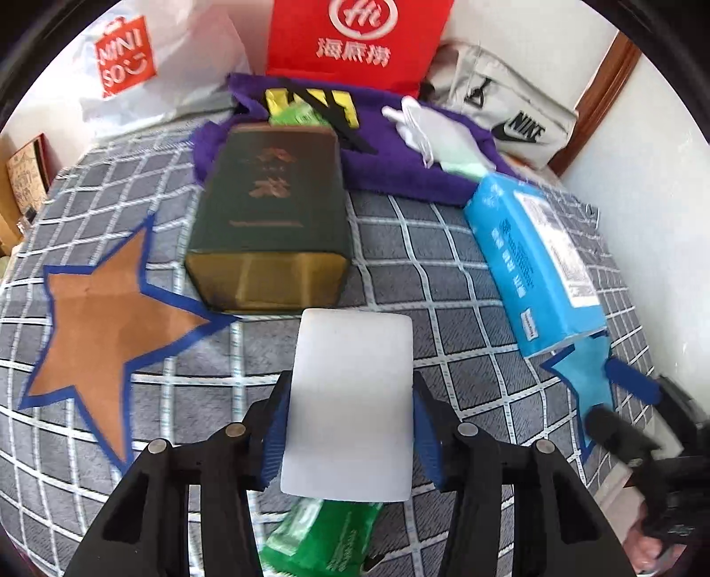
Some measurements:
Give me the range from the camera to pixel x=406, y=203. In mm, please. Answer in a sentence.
Looking through the camera, pixel x=406, y=203 is about 231mm away.

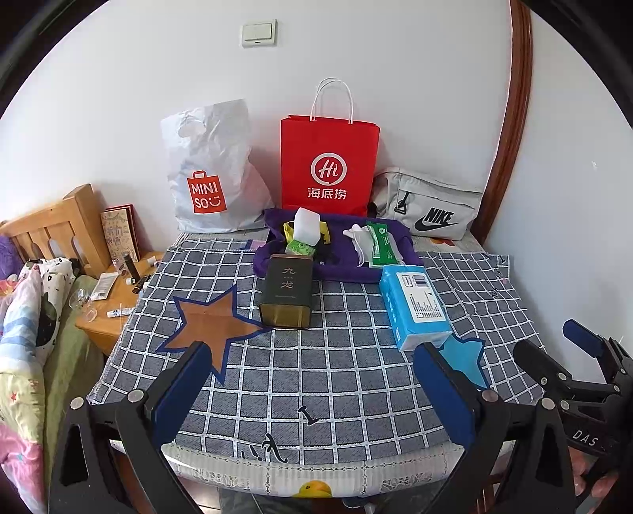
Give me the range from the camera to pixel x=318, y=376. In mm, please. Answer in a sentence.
Looking through the camera, pixel x=318, y=376 is about 336mm away.

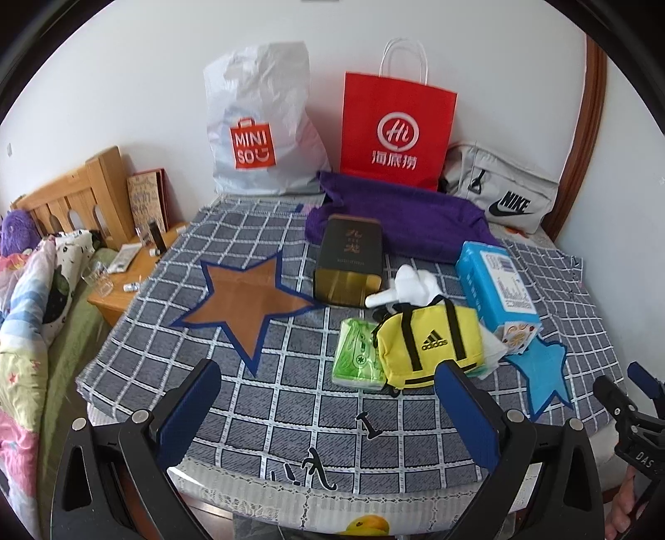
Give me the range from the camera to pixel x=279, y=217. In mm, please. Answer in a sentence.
Looking through the camera, pixel x=279, y=217 is about 456mm away.

